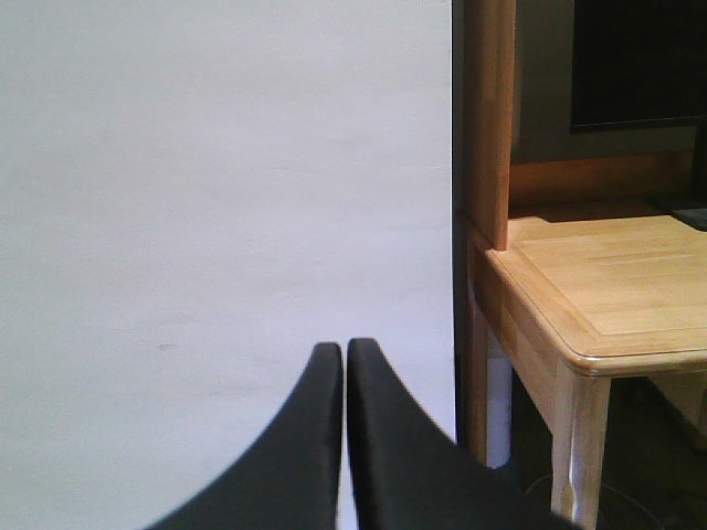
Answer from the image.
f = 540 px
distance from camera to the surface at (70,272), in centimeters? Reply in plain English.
The estimated depth of the surface at (70,272) from the camera is 82.8cm.
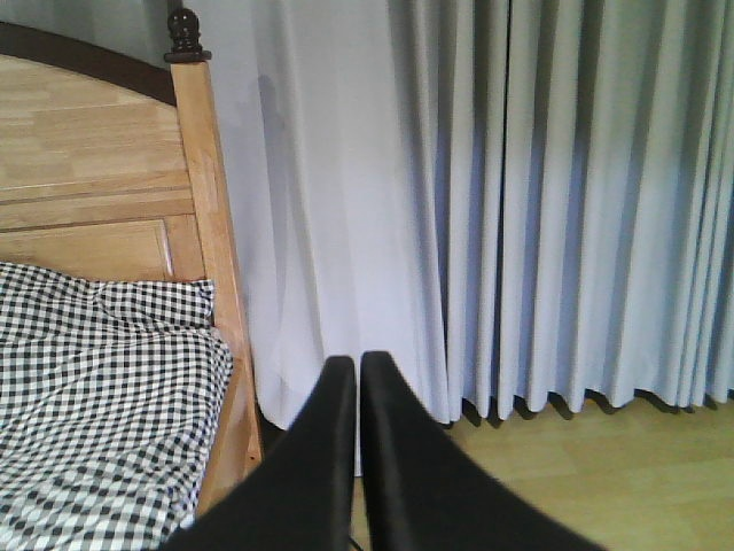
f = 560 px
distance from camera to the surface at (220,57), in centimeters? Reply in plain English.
The estimated depth of the surface at (220,57) from the camera is 122.4cm.
